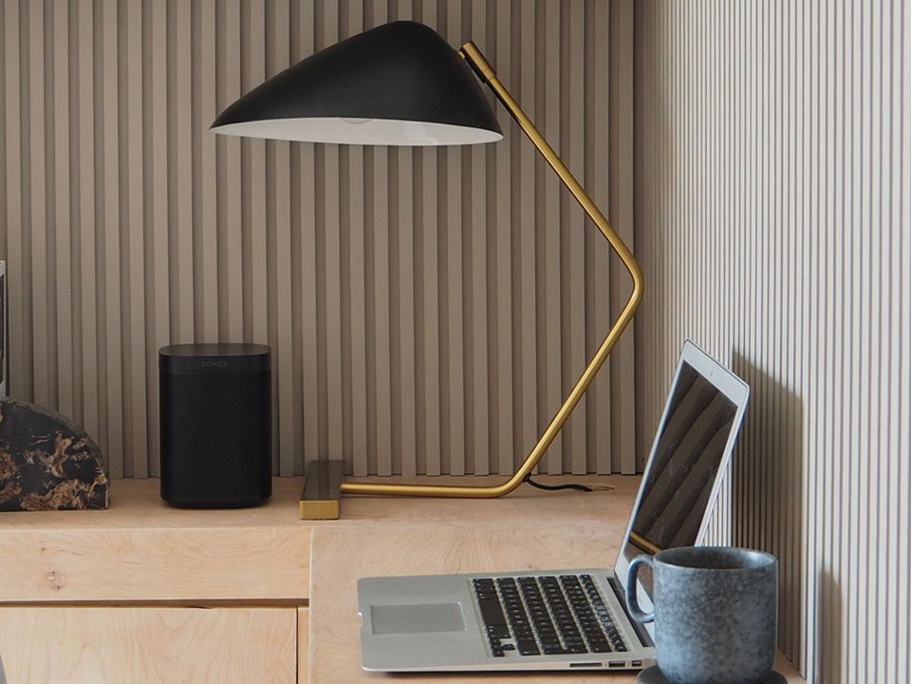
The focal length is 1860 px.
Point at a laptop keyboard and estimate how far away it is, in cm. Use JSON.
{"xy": [546, 616], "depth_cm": 147.9}
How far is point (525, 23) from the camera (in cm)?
204.7
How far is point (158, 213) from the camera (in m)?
2.063
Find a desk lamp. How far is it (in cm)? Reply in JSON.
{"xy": [408, 112], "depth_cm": 176.0}
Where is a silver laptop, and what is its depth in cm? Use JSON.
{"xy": [567, 594], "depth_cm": 153.2}
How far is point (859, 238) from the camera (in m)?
1.286
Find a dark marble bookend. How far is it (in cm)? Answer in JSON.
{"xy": [46, 462], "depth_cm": 192.0}
